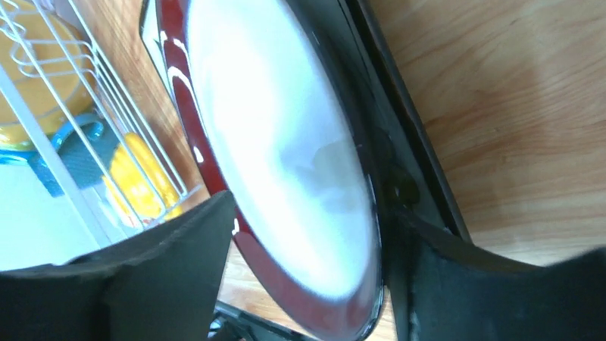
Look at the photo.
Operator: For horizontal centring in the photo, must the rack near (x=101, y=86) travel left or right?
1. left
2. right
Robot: 2.
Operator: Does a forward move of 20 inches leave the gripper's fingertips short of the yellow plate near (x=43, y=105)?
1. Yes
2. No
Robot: 2.
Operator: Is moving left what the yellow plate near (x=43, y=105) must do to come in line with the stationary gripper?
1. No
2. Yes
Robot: 1.
